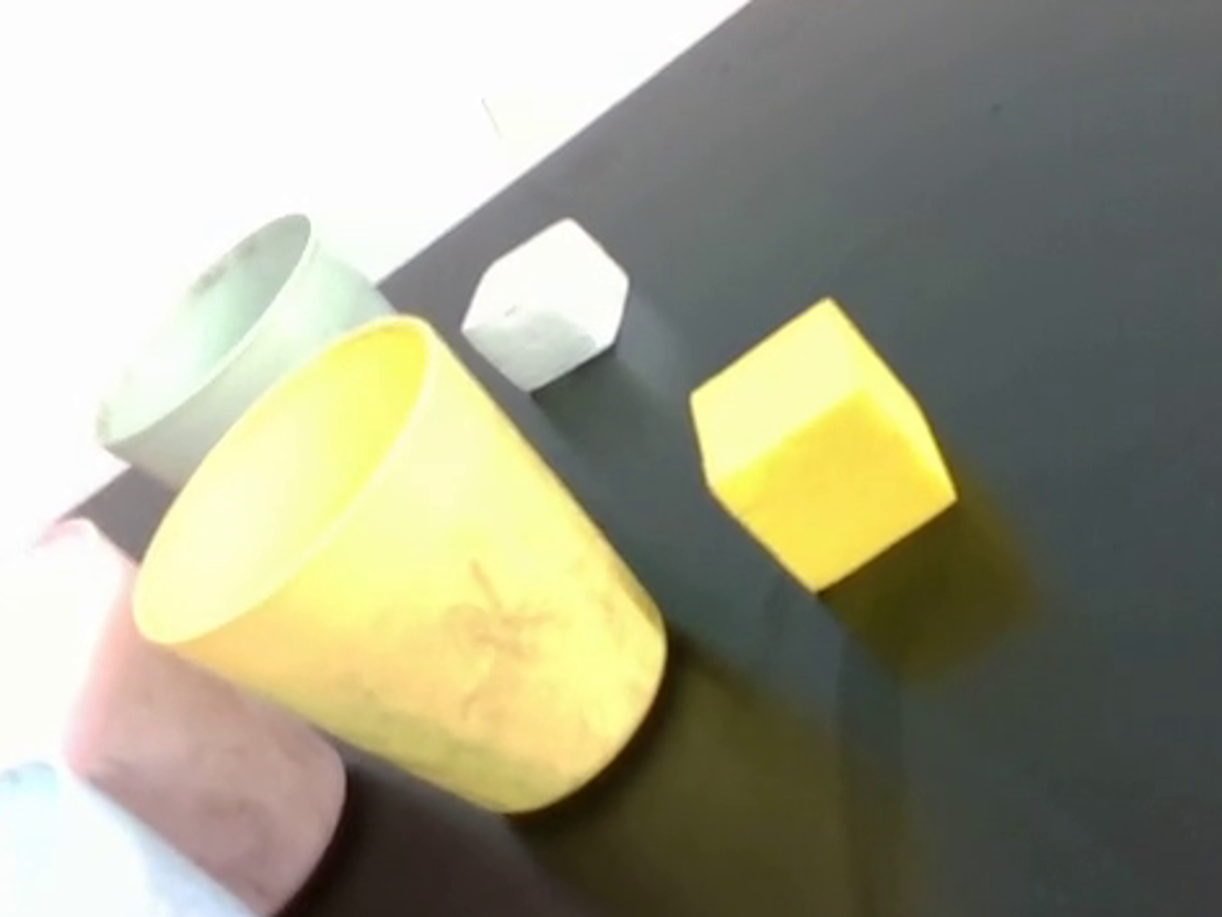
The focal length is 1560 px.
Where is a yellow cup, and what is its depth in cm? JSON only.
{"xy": [376, 560], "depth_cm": 27.4}
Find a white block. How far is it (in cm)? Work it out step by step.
Location: (550, 301)
Edges: (491, 365), (605, 251)
Apparent size = sqrt((605 - 491)^2 + (365 - 251)^2) = 161 px
Actual size: about 4.8 cm
Distance from the camera = focal length * actual size / apparent size = 1560 * 4.8 / 161 = 46.5 cm
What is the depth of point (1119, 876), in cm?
23.4
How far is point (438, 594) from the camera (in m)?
0.28
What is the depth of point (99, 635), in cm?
33.6
